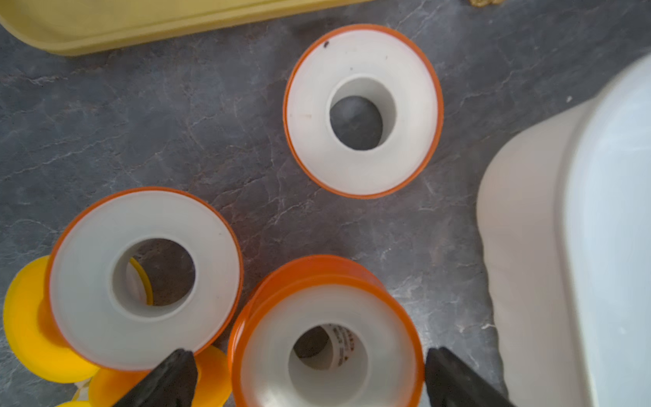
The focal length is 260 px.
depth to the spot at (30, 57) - 13.3 cm
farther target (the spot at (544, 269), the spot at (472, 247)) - the spot at (472, 247)
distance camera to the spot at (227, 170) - 14.1 cm
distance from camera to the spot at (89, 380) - 12.6 cm
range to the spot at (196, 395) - 10.4 cm
